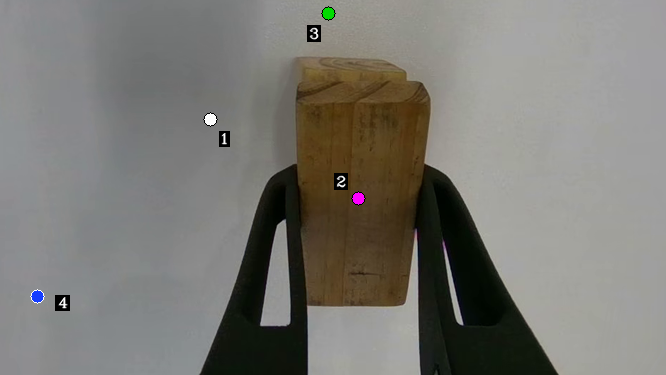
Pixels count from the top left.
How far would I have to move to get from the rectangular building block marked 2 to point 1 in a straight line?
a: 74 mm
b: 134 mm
a
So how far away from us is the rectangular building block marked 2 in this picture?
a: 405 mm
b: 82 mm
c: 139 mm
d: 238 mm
c
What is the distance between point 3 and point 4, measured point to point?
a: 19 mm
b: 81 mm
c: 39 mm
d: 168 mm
d
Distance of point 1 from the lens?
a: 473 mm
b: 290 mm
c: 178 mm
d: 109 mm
c
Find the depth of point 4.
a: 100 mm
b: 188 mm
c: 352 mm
b
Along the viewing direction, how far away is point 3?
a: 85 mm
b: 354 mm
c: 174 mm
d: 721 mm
c
